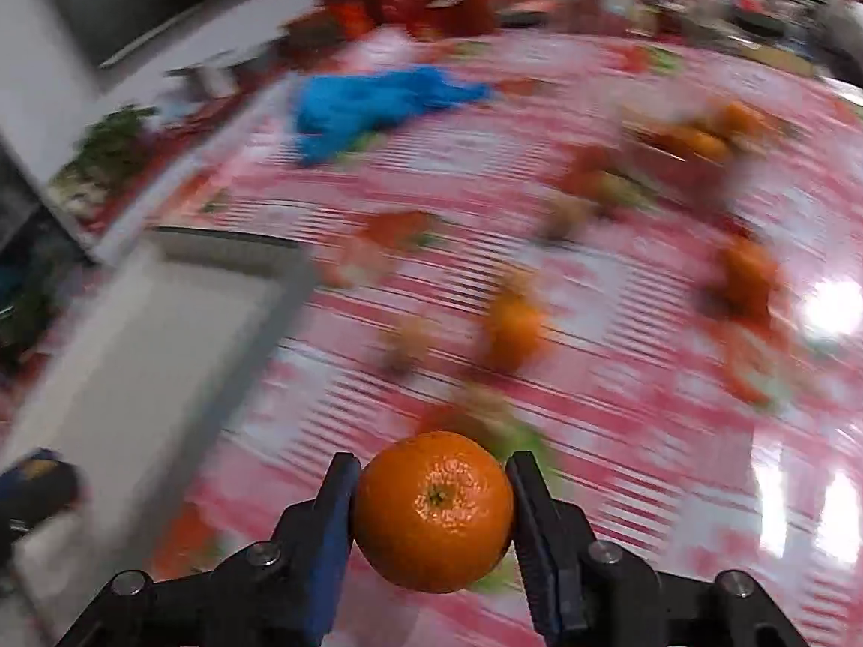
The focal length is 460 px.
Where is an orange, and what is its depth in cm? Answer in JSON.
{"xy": [432, 516], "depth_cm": 9.2}
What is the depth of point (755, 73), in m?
0.35
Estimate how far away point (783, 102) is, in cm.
31.7
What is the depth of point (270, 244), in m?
0.30
